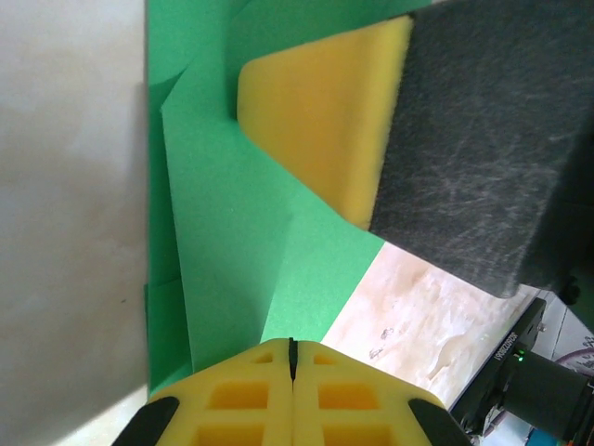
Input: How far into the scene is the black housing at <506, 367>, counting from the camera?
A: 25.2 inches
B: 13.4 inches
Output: B
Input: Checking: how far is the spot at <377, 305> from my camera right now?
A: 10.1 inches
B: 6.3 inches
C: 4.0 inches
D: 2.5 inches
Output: B
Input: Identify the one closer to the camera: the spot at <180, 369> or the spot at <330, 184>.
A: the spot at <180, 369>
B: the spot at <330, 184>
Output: B
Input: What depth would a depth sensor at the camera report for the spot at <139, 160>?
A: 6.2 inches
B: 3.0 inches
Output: B
